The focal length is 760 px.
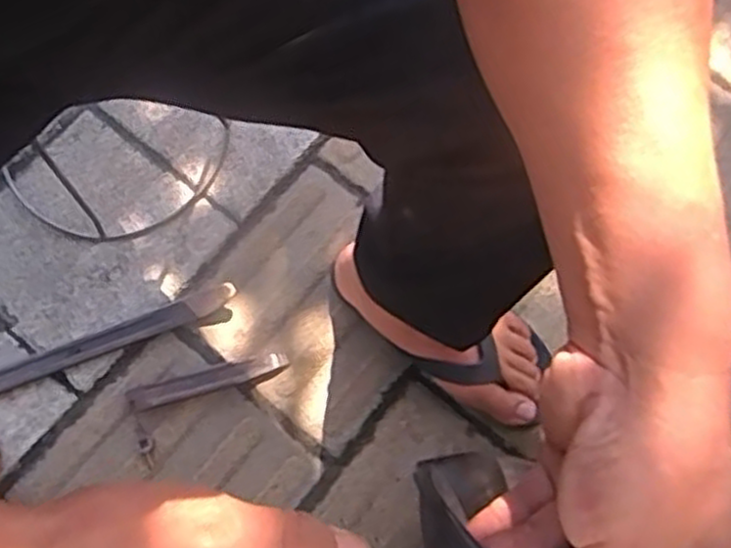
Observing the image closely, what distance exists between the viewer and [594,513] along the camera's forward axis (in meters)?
0.281

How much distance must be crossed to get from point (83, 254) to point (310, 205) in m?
0.259

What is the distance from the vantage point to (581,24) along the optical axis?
280 millimetres

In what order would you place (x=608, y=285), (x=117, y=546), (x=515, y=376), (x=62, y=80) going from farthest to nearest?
(x=515, y=376)
(x=62, y=80)
(x=608, y=285)
(x=117, y=546)

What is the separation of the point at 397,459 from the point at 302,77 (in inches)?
17.38

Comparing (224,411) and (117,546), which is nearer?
(117,546)

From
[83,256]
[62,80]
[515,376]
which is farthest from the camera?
[83,256]

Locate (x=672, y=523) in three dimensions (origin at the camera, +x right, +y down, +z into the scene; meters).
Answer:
(0.108, 0.088, 0.272)

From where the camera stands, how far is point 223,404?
2.572ft

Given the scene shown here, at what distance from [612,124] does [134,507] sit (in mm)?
224

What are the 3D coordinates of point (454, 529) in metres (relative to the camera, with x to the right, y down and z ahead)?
(0.039, 0.113, 0.337)

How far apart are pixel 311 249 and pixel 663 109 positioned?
1.910ft

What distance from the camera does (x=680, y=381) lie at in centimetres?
27.7

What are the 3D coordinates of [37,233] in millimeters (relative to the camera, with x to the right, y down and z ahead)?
(-367, -46, 834)

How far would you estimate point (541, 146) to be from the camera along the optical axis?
30.9 centimetres

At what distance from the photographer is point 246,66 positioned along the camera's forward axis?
472 mm

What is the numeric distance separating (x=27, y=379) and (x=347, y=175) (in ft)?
1.352

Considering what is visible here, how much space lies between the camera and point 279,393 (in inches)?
31.02

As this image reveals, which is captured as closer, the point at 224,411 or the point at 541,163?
the point at 541,163

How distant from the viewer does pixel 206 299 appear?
31.70 inches

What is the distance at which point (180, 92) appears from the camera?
0.510m

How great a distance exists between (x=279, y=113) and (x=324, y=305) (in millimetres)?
360
